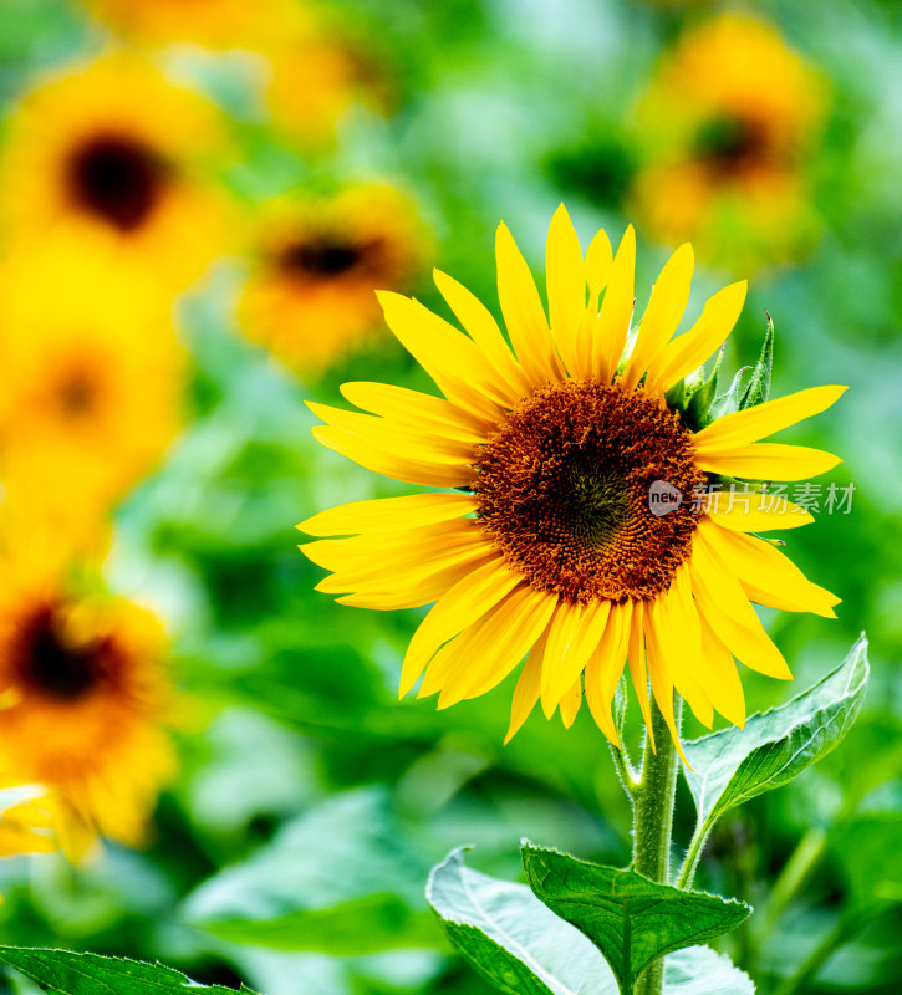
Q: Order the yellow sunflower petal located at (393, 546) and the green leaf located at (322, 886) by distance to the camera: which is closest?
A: That's the yellow sunflower petal.
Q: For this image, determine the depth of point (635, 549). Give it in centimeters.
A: Depth: 52.9 cm.
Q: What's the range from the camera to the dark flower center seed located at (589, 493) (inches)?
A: Somewhere near 21.6 in.
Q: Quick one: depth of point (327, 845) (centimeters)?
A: It's 74.3 cm away.
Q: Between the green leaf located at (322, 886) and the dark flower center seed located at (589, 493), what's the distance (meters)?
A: The distance is about 0.249 m.
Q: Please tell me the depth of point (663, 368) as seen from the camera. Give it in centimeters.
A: Estimated at 51.1 cm.
